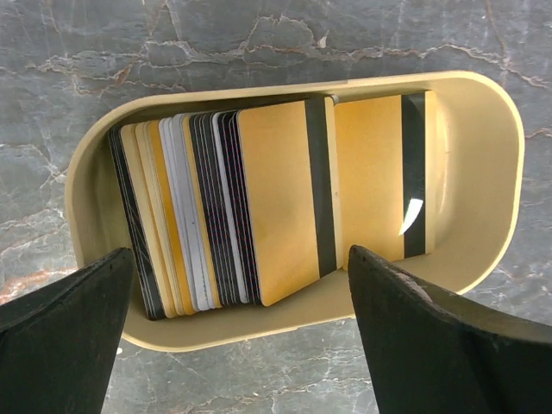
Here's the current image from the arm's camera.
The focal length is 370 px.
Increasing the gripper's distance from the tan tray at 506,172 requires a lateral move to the left.
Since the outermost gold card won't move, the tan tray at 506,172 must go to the left in the image to meet it.
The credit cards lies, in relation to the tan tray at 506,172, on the left side of it in the image.
